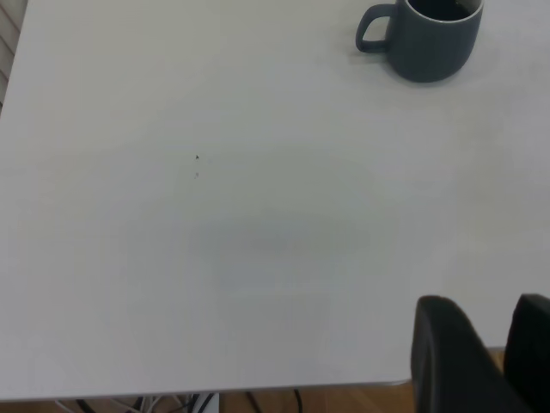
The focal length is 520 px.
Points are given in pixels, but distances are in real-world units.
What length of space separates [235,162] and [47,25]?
30.8 centimetres

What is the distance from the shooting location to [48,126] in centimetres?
57.4

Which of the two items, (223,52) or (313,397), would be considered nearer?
(223,52)

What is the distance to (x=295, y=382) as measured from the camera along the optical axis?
17.47 inches

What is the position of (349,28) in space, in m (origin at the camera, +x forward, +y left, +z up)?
(0.626, -0.081, 0.218)

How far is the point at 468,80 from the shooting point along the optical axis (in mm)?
585

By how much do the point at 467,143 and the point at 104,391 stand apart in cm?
41.9

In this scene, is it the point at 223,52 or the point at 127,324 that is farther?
the point at 223,52

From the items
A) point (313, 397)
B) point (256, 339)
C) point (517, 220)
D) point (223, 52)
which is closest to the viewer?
point (256, 339)

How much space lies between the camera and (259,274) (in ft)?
1.601

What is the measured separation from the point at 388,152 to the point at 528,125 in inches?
5.93

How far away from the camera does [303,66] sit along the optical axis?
23.70 inches

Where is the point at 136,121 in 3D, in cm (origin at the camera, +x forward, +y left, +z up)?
(57.3, 15.7, 9.9)

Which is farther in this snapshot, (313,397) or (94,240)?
(313,397)

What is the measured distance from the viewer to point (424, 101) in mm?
574

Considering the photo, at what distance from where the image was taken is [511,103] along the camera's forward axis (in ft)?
1.868

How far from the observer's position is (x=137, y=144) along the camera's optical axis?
56.0 centimetres

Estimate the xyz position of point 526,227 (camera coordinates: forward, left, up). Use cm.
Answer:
(50.2, -23.2, -1.4)

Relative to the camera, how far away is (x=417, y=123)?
561mm

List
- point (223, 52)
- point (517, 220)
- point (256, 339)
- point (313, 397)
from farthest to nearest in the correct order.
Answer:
1. point (313, 397)
2. point (223, 52)
3. point (517, 220)
4. point (256, 339)

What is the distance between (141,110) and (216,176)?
0.403 feet

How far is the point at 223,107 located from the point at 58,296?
0.256 meters

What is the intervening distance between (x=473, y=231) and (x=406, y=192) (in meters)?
0.073
